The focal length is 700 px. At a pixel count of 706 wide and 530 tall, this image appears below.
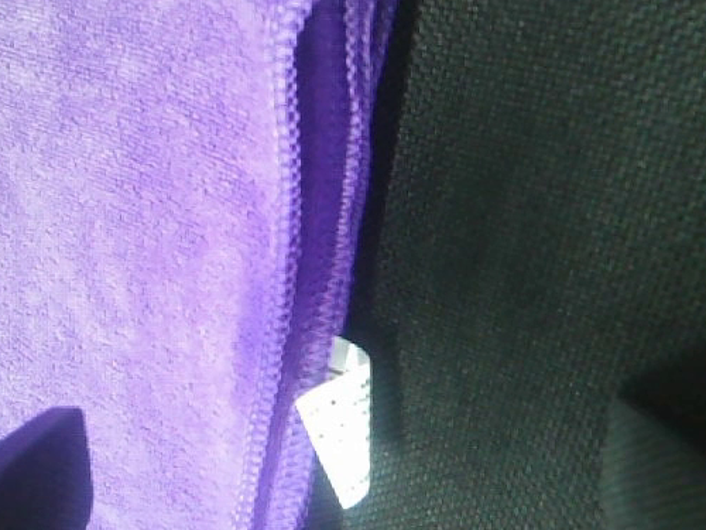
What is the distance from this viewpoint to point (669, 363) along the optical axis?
0.108 metres

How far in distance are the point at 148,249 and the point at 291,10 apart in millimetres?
65

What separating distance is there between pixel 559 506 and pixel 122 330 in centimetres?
10.0

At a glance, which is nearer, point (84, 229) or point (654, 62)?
point (654, 62)

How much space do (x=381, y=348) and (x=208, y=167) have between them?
0.153 ft

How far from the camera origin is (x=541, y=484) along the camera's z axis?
12.4 cm

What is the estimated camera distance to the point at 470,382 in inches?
4.95

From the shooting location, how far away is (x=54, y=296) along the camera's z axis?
17.3 centimetres

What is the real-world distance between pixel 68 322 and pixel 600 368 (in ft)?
0.406

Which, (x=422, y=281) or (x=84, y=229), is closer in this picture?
(x=422, y=281)

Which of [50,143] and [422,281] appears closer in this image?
[422,281]

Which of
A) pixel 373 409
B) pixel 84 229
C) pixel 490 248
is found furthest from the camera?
pixel 84 229

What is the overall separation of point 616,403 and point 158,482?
0.349 feet

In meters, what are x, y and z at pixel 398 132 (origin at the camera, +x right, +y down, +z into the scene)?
(0.008, -0.022, 0.119)

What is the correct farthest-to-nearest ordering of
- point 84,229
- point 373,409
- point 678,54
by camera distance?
point 84,229 → point 373,409 → point 678,54

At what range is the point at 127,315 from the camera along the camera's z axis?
15.8cm

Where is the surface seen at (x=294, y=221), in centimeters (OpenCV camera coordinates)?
(-1.0, -0.7, 11.7)

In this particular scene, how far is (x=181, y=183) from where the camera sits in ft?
0.449

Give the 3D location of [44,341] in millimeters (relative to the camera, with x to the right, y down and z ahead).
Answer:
(-79, 19, 180)

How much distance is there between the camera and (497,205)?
0.115 meters

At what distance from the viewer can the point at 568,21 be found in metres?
0.101

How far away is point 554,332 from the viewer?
11.6 centimetres

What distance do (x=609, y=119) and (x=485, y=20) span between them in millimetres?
24
